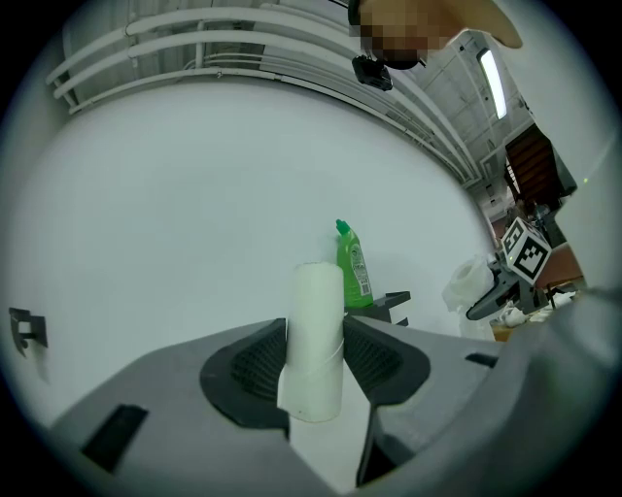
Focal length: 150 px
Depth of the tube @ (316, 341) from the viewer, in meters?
0.095 m.
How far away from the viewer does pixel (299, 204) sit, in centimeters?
41.3 cm.
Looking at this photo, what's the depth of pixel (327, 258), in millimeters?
388 mm.
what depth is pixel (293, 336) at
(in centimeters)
10.0 cm.
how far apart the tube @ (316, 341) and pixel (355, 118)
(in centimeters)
138.3 cm.
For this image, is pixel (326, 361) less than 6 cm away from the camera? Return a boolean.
False
